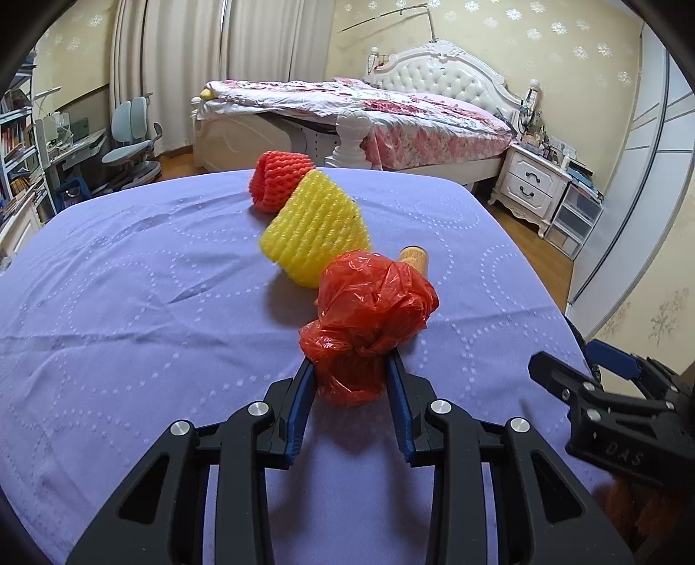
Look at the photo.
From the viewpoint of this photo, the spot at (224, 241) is 21.4 cm away.
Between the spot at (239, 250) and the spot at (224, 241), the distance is 2.2 cm.
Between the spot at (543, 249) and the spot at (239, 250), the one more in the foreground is the spot at (239, 250).
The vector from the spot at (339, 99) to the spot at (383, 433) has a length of 88.0 cm.
